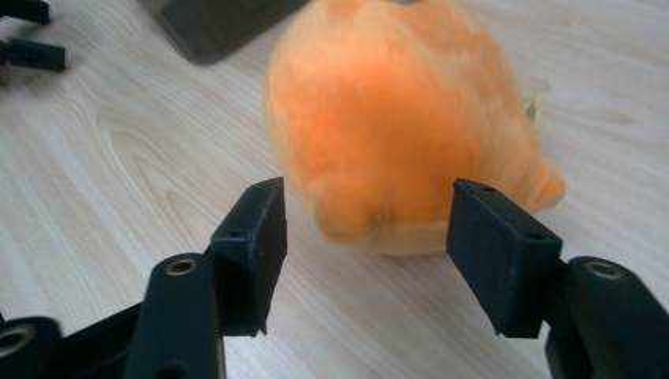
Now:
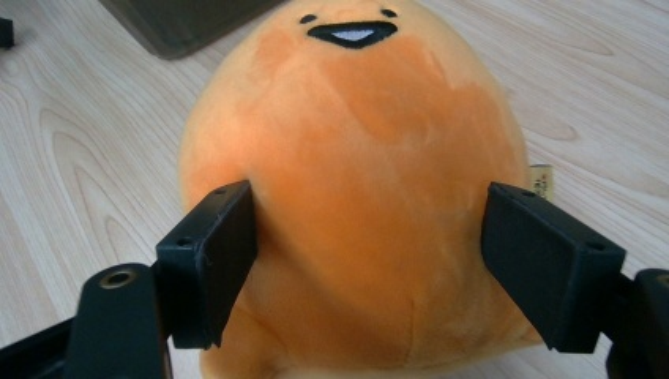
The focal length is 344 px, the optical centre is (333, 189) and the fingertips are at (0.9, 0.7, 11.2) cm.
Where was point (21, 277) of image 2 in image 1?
[101, 246]
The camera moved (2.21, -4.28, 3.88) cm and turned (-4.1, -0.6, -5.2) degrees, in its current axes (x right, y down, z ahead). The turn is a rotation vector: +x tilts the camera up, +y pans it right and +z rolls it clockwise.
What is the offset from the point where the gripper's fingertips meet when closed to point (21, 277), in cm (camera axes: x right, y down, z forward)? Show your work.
In image 1: (101, 246)
Lens distortion: small
With the camera's turn undone = (101, 246) rotated by (4.1, 0.6, 5.2) degrees = (105, 200)
Shift in x = 105 - 21 = 84 px
Pixels from centre = 105 - 333 = -228 px
Depth = (focal length · move right - pixels from centre · move ahead) / shift = (344 · 2.21 - (-228) · 3.88) / 84 = (760.24 - (-884.64)) / 84 = 1644.88 / 84 = 19.6 cm
Right of the camera ≈ -18.0 cm
Down from the camera ≈ 5.0 cm
From the fingertips = (right, down, depth) - fingertips = (-18.0, 5.0, 19.6) - (0.9, 0.7, 11.2) = (-18.9, 4.3, 8.4) cm
Between the fingers? no
